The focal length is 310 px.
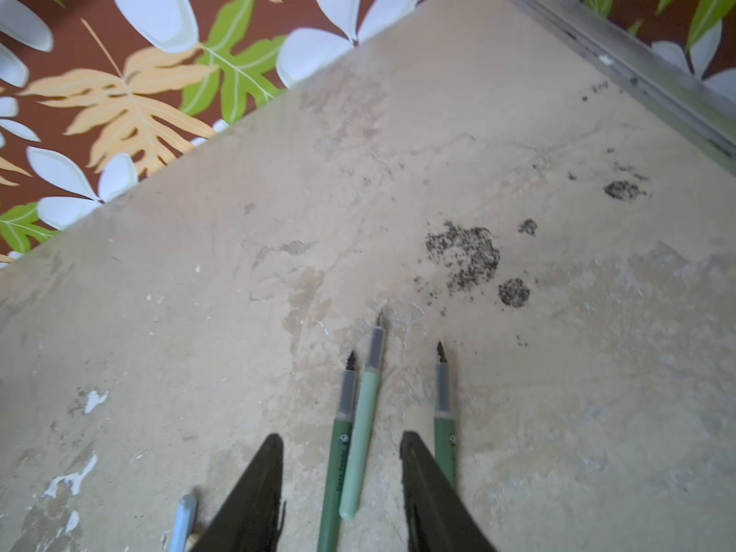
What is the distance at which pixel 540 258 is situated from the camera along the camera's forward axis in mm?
220

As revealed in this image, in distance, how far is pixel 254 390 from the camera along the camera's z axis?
24.5 cm

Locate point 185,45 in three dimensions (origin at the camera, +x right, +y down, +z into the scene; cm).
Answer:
(-24.0, -28.3, 38.4)

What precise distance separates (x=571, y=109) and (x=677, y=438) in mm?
219

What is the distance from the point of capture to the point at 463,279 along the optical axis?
230 mm

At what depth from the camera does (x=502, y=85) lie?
29.6 centimetres

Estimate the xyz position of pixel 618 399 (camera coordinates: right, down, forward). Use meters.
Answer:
(0.130, 0.060, 0.177)

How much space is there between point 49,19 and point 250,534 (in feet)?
1.788

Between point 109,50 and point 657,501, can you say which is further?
point 109,50

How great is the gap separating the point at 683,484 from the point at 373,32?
0.511m

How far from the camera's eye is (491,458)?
0.182 metres

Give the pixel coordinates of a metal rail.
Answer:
(662,90)

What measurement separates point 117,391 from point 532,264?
0.388 meters

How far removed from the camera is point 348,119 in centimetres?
35.1

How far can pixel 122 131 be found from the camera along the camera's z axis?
0.439 meters

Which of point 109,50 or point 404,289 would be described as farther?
point 109,50

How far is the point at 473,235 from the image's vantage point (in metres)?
0.242

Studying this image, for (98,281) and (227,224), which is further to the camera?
(98,281)
